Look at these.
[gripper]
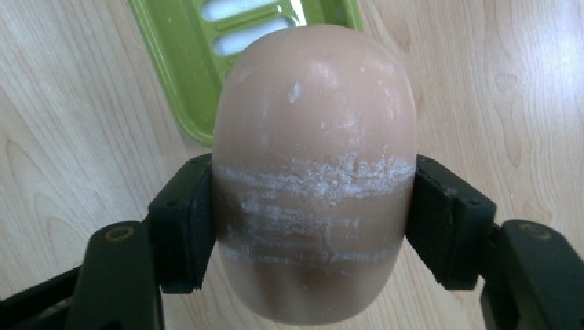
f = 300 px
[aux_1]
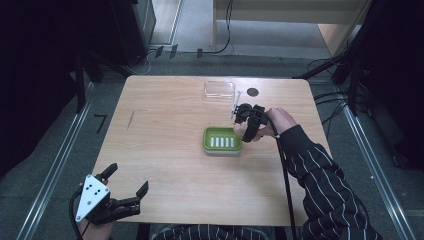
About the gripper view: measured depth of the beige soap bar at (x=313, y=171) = 2.6 in
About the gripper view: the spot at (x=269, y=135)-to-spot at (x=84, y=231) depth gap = 4.1 in
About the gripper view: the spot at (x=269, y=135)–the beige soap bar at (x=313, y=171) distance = 0.5 in
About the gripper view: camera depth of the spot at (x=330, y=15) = 5.4 in
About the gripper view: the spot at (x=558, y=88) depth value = 7.2 in
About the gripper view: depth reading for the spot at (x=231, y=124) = 2.7 in
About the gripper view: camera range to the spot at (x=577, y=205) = 7.9 in
